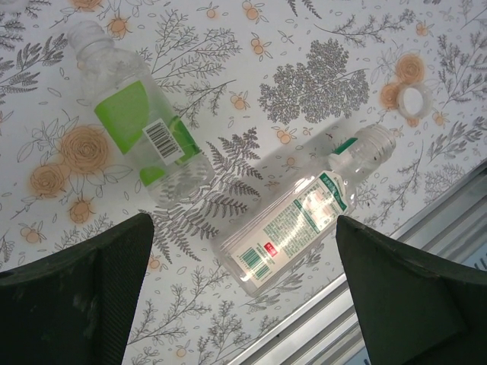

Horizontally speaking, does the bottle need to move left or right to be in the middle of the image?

Right.

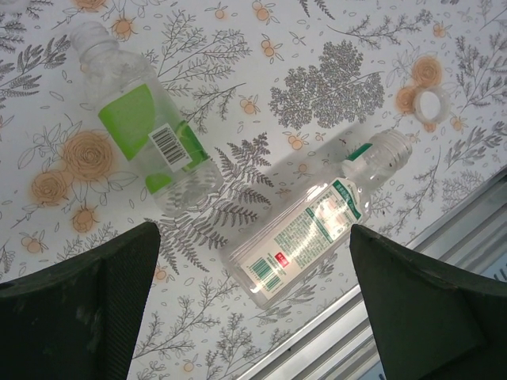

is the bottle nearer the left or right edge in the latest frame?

Left.

